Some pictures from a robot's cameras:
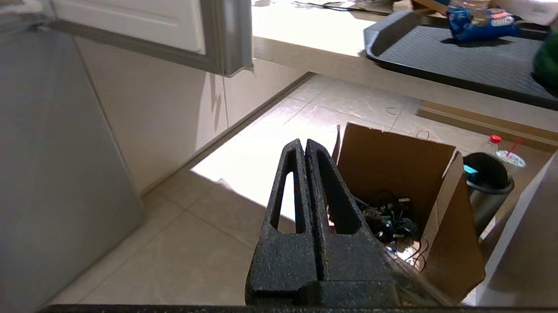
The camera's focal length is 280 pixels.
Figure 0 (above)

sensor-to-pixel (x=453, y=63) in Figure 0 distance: 15in
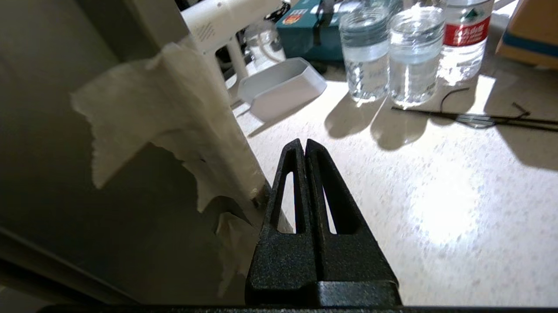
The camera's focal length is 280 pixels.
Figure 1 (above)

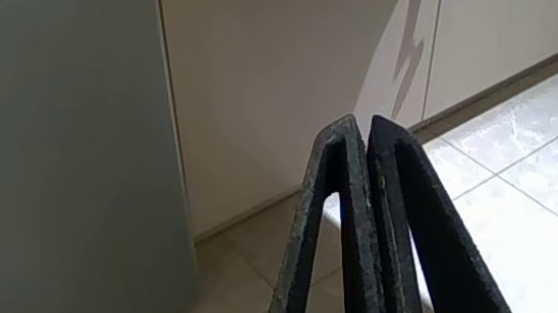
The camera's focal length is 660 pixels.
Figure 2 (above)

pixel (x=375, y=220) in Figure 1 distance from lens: 13in
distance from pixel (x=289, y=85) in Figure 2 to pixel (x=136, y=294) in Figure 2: 17in
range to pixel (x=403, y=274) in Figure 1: 11in
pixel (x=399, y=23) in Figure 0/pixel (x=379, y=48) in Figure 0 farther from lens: pixel (x=399, y=23) in Figure 0
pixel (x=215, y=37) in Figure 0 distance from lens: 16in
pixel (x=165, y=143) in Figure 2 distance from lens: 38in
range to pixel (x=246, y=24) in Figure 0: 17in
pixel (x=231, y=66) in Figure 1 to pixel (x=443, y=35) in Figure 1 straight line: 16in
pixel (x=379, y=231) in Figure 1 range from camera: 12in
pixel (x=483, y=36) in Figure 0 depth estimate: 18in
